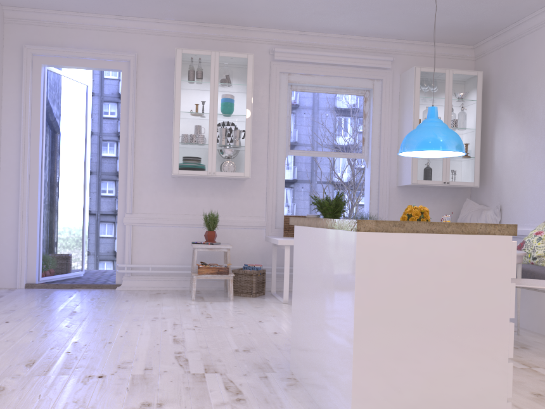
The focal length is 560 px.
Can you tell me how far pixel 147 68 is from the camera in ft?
20.1

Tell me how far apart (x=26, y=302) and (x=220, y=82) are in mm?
2867

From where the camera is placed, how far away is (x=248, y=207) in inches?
249

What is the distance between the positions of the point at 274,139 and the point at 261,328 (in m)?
2.75

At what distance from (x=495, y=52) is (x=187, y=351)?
16.4 ft

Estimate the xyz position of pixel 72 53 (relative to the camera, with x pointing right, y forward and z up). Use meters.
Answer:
(-2.13, 5.98, 1.60)

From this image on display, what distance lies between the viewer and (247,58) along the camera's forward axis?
595 centimetres

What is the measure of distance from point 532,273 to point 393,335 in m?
2.78

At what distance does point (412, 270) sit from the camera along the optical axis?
6.98 ft

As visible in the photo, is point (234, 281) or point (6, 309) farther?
point (234, 281)

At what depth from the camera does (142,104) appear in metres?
6.12

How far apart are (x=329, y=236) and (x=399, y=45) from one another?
483cm

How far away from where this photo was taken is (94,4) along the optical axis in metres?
5.70

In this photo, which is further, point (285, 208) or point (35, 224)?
point (285, 208)

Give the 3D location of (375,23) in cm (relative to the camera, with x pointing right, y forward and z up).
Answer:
(110, 609, 193)

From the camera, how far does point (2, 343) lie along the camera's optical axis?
11.3ft

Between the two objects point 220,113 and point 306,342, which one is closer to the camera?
point 306,342

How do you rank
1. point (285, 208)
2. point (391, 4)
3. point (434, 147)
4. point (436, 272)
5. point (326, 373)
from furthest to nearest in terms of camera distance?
point (285, 208) → point (391, 4) → point (434, 147) → point (326, 373) → point (436, 272)

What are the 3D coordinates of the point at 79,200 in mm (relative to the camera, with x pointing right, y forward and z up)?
(-2373, 6863, 47)

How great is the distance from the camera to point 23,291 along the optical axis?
18.6 feet

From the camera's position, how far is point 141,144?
6.12 m

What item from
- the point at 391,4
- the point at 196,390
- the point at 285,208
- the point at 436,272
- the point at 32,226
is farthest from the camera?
the point at 285,208

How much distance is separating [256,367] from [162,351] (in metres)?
0.65
